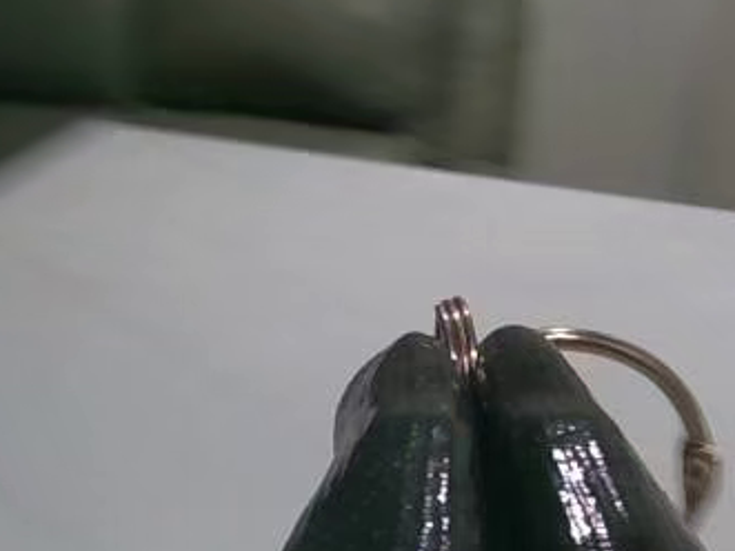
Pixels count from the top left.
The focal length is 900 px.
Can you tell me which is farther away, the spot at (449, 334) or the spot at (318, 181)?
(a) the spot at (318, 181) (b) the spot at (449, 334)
a
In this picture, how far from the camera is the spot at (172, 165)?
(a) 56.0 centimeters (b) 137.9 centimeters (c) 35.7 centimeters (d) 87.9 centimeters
d
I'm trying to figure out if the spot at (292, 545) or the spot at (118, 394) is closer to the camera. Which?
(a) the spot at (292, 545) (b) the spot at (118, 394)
a
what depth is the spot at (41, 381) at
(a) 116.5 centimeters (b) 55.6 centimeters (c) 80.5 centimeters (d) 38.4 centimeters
d
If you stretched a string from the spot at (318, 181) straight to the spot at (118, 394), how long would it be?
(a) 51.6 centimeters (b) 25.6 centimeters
a
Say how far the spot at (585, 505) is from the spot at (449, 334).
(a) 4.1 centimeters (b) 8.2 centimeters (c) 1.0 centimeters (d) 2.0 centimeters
a
